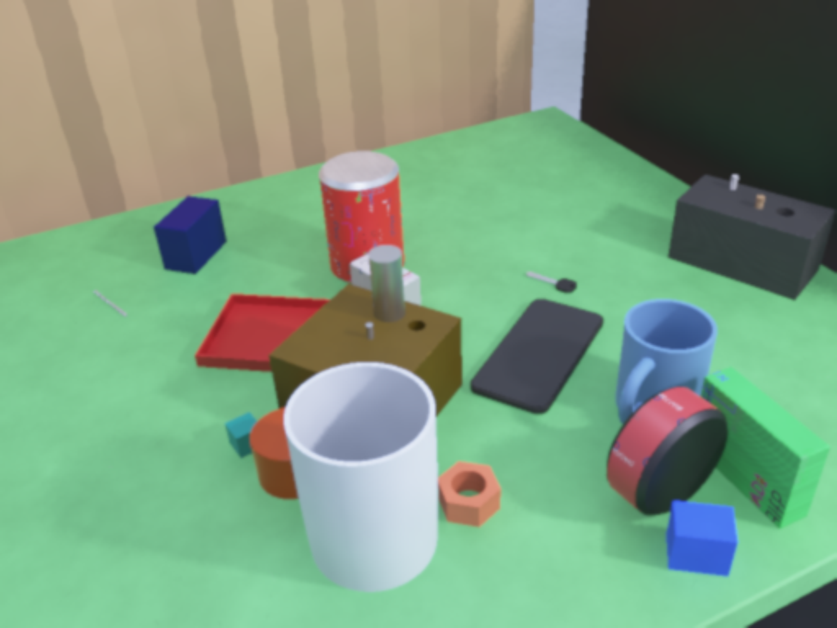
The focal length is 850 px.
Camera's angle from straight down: 54°
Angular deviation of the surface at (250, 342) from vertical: 90°
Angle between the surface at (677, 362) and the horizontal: 90°
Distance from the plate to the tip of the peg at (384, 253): 5.5cm
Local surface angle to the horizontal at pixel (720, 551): 90°
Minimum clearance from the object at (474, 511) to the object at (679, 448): 7.1cm
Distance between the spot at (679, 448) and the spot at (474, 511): 13.9cm
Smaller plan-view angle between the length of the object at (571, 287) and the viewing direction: 55°
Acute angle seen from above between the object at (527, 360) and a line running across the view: 60°
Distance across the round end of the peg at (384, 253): 2.5cm
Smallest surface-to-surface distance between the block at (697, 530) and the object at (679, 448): 0.9cm
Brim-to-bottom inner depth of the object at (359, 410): 11.1cm
